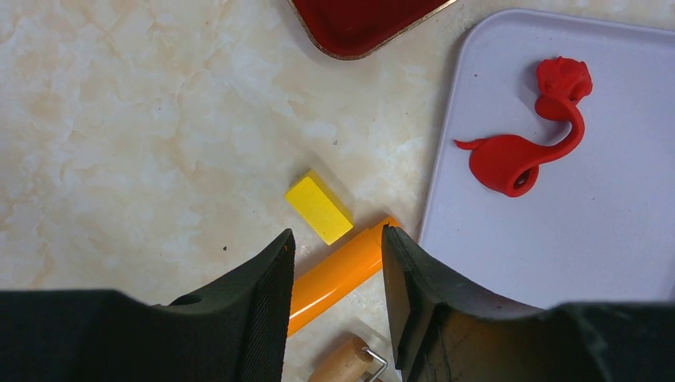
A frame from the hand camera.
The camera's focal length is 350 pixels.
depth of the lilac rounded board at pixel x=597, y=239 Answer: The camera is separated from the lilac rounded board at pixel x=597, y=239 by 26.9cm.
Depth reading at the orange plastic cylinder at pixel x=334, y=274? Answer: Looking through the camera, the orange plastic cylinder at pixel x=334, y=274 is about 25.5cm away.
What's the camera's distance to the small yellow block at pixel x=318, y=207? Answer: From the look of it, the small yellow block at pixel x=318, y=207 is 24.7cm from the camera.
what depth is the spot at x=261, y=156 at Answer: The spot at x=261, y=156 appears at a camera distance of 26.4cm.
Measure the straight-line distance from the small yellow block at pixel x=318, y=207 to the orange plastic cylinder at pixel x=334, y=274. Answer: Going straight from the small yellow block at pixel x=318, y=207 to the orange plastic cylinder at pixel x=334, y=274 covers 5.2cm.
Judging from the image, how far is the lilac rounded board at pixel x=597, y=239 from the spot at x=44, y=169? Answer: The estimated distance from the spot at x=44, y=169 to the lilac rounded board at pixel x=597, y=239 is 44.5cm.
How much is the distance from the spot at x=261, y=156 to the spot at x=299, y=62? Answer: The real-world distance between the spot at x=261, y=156 and the spot at x=299, y=62 is approximately 7.5cm.
